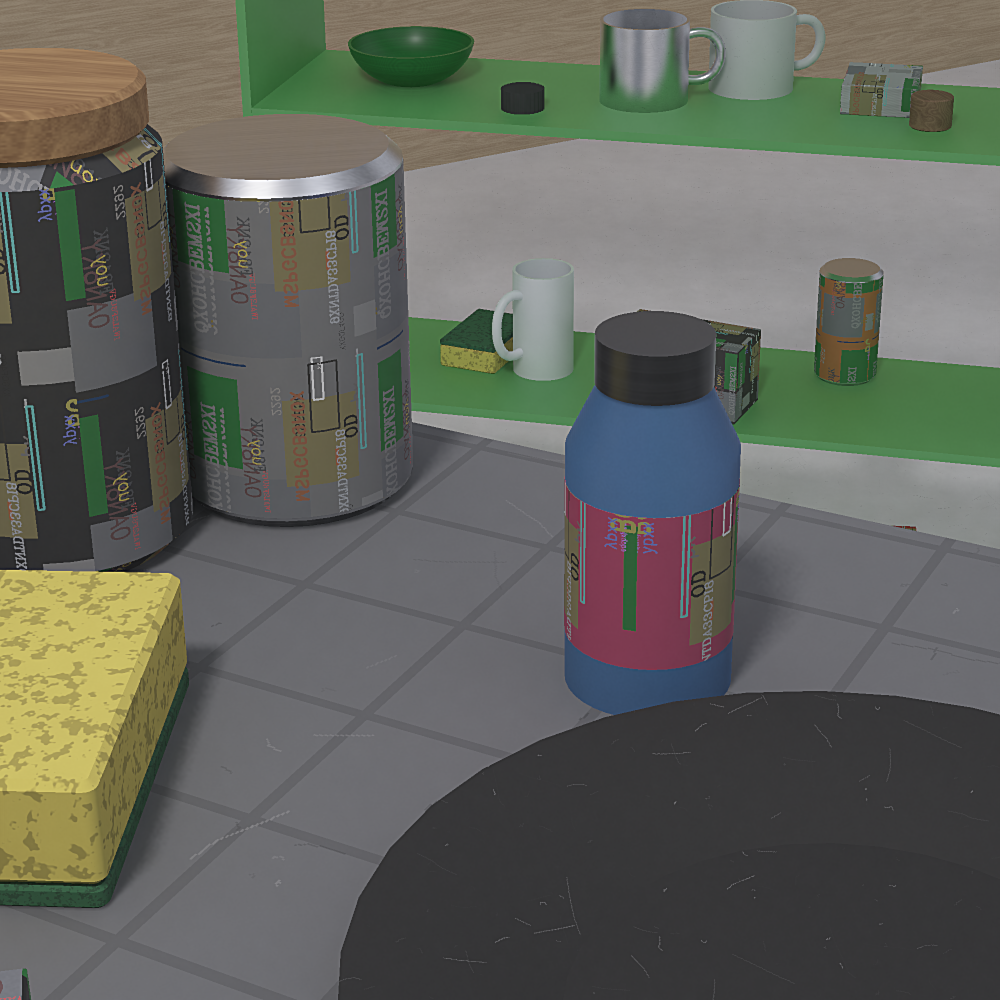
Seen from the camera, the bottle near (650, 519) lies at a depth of 53 cm.
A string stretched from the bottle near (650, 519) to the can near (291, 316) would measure 15 cm.
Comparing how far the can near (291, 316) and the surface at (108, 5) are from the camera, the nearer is the can near (291, 316).
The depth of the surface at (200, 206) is 61 cm.
